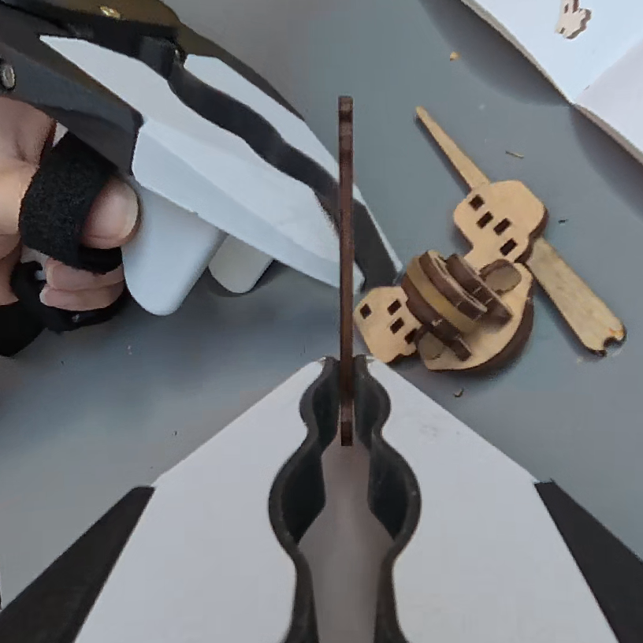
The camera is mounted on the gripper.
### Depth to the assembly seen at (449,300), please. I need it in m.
Approx. 0.140 m.

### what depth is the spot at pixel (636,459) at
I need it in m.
Approx. 0.122 m.

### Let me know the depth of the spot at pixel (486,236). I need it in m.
Approx. 0.161 m.

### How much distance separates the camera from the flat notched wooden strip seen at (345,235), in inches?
Approx. 5.9 in.

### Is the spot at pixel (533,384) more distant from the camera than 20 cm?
No.

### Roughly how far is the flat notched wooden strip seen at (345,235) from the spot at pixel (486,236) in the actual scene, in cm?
Approx. 3.7 cm.

